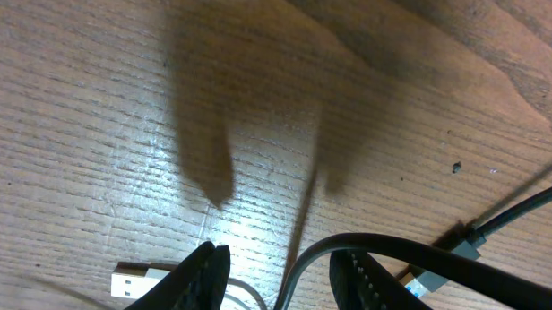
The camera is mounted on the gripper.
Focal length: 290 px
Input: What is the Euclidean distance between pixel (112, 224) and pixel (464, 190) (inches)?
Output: 5.5 in.
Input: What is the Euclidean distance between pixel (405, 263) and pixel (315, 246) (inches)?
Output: 1.9 in.
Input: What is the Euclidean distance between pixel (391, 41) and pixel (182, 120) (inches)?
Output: 2.9 in.
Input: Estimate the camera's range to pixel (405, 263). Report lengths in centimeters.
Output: 13.0 cm.
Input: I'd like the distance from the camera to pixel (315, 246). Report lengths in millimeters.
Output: 114 mm.
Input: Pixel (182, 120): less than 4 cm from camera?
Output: Nope.
